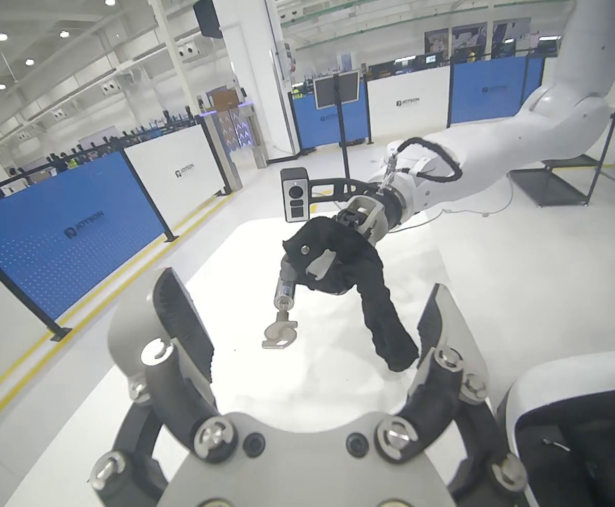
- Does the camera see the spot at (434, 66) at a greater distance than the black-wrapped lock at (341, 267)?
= yes
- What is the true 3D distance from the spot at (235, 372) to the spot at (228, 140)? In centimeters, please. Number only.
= 415.9
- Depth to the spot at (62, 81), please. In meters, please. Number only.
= 4.539
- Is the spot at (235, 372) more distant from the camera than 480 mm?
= no
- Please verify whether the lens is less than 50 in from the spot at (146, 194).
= no
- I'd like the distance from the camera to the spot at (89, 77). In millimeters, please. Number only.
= 4649
